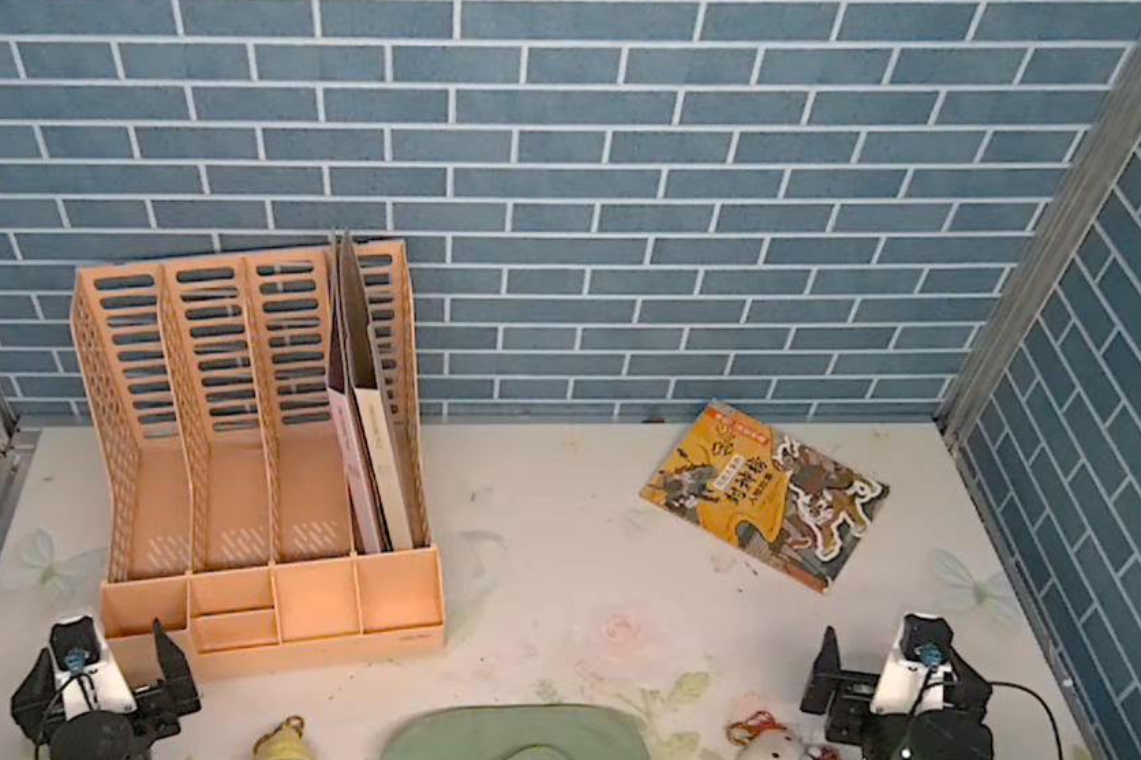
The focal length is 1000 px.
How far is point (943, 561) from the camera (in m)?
1.112
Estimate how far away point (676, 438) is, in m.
1.226
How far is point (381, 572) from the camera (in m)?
0.996
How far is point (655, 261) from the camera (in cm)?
108.9
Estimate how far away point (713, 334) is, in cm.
116.9
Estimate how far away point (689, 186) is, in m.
1.021
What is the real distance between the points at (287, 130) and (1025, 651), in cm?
91.9
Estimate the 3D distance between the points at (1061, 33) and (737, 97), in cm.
28.6
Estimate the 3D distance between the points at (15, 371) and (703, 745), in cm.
89.6
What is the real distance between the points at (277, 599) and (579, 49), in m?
0.588
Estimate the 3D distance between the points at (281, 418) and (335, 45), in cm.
42.0
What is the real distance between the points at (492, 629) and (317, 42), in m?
0.590
